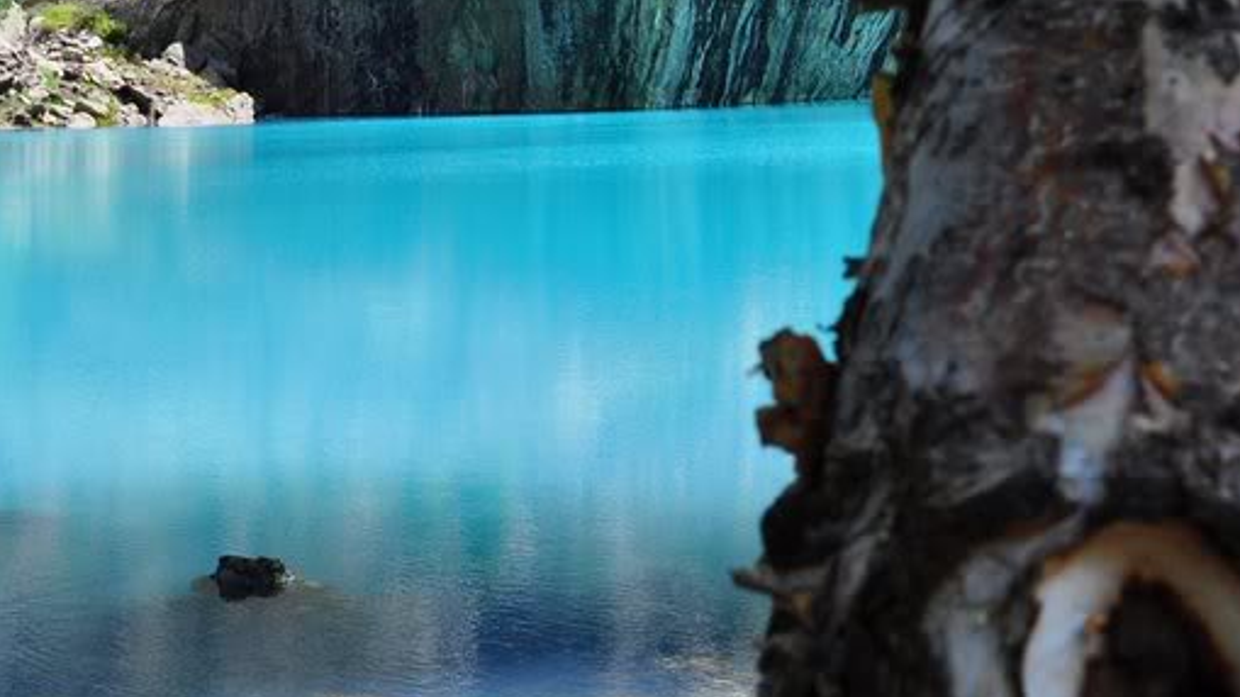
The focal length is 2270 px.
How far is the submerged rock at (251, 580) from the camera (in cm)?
782.8
